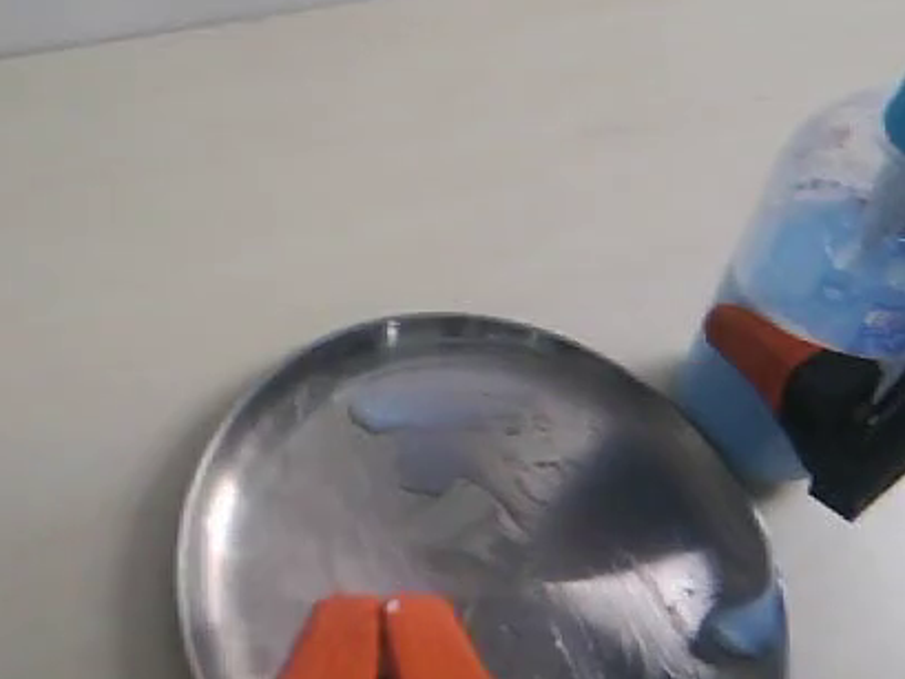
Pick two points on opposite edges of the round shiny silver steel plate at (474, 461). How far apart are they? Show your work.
True size ≈ 25.6 cm
Opposite edges: (197, 475), (786, 653)
Size in the image = √((786 - 197)² + (653 - 475)²) = 615 px
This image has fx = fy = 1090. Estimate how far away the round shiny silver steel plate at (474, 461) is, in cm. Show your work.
Depth = focal length · true size / size in the image = 1090 · 25.6 / 615 = 45.4 cm
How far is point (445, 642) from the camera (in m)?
0.104
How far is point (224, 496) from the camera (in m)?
0.447
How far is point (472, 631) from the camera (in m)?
0.449
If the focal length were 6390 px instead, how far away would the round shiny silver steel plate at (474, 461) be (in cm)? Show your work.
Depth = focal length · true size / size in the image = 6390 · 25.6 / 615 = 266.0 cm
